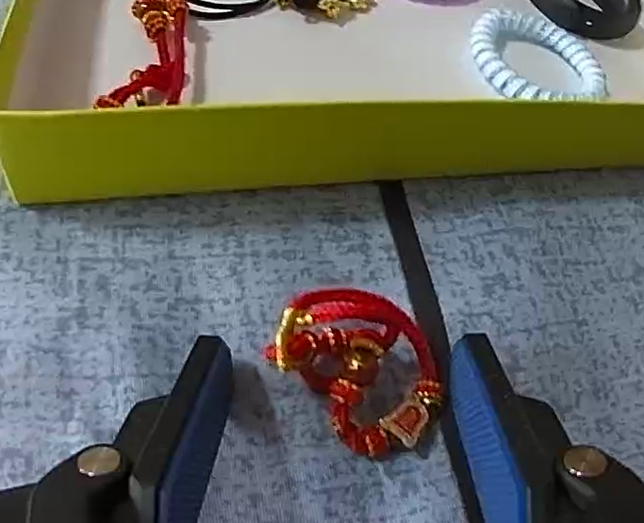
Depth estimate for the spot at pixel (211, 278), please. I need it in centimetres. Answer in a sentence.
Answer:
Measured from the camera, the spot at pixel (211, 278) is 13.7 cm away.
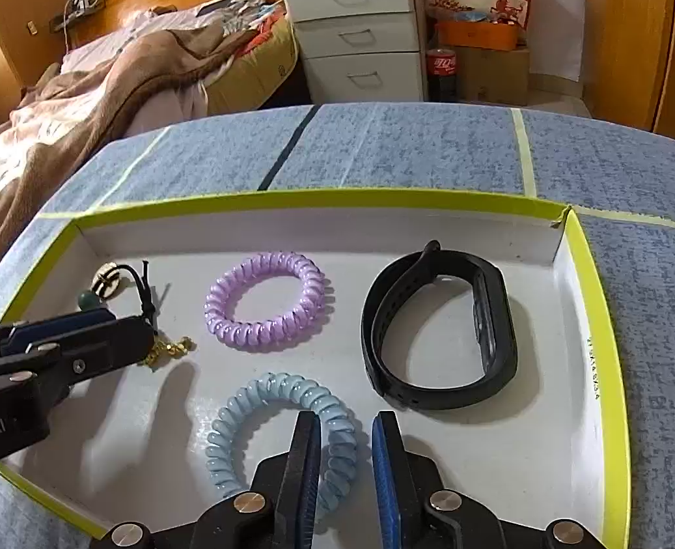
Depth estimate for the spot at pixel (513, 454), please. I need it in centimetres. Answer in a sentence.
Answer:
Measured from the camera, the spot at pixel (513, 454) is 11.1 cm away.
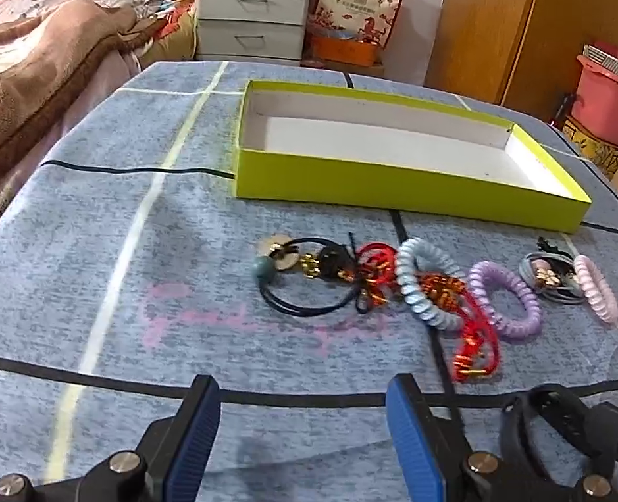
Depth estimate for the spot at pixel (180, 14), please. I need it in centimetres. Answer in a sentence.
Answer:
Measured from the camera, the spot at pixel (180, 14) is 124.8 cm away.
